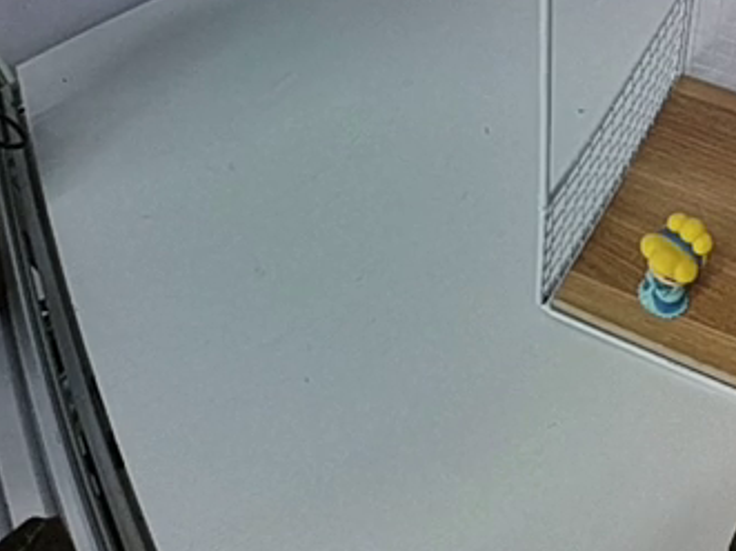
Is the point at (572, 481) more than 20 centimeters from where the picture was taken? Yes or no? Yes.
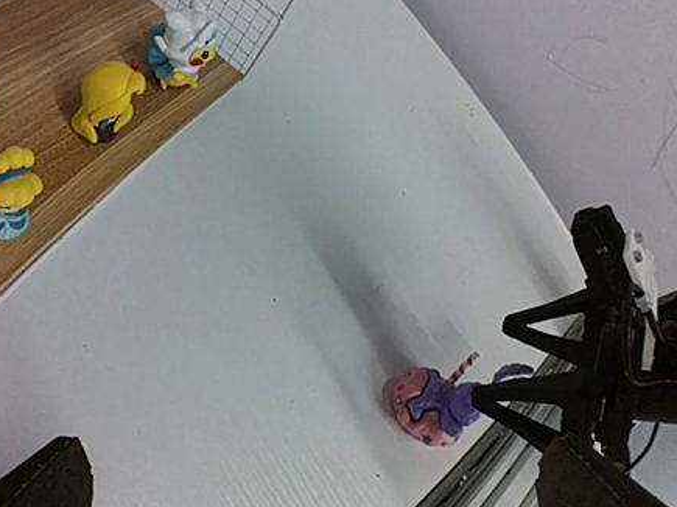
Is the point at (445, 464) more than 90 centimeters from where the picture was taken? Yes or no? No.
